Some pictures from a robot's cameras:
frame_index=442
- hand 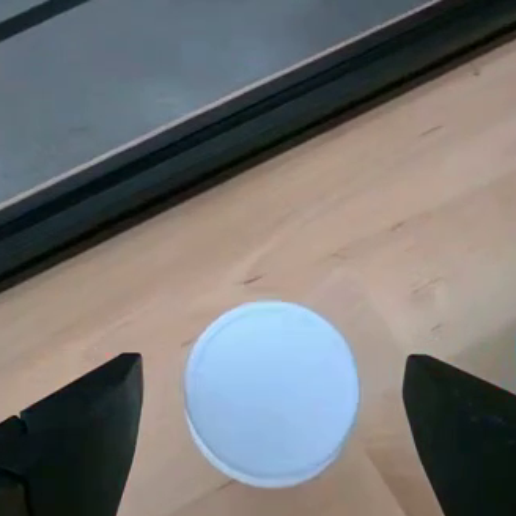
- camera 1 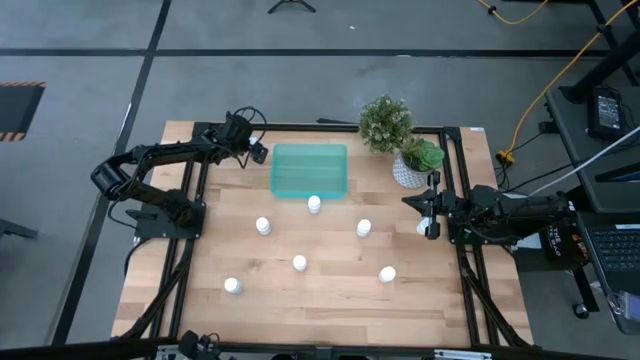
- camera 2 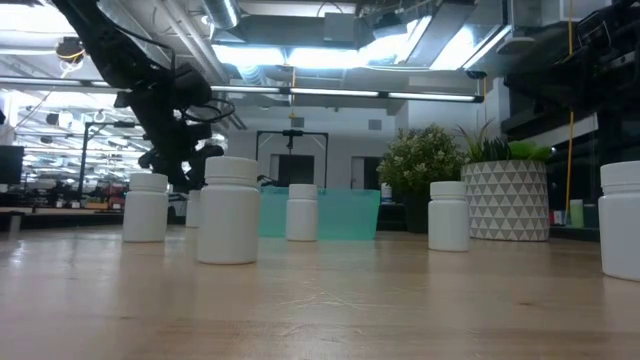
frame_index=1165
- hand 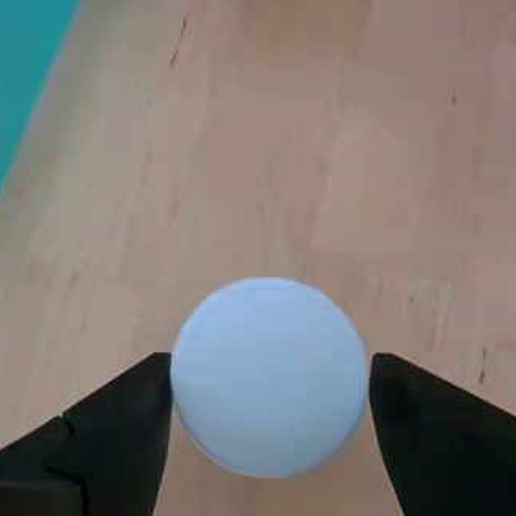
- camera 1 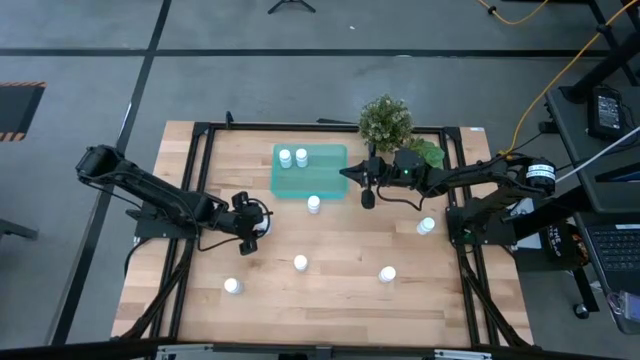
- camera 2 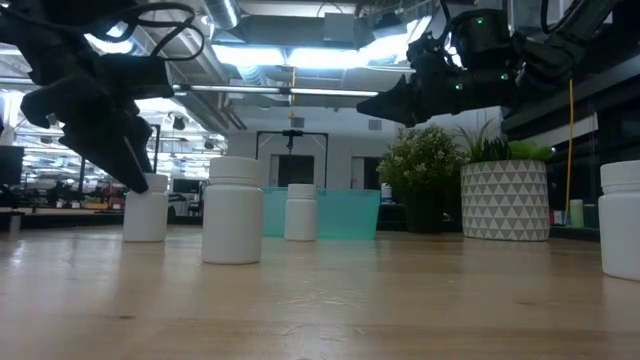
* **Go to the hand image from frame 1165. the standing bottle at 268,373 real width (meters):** 0.038
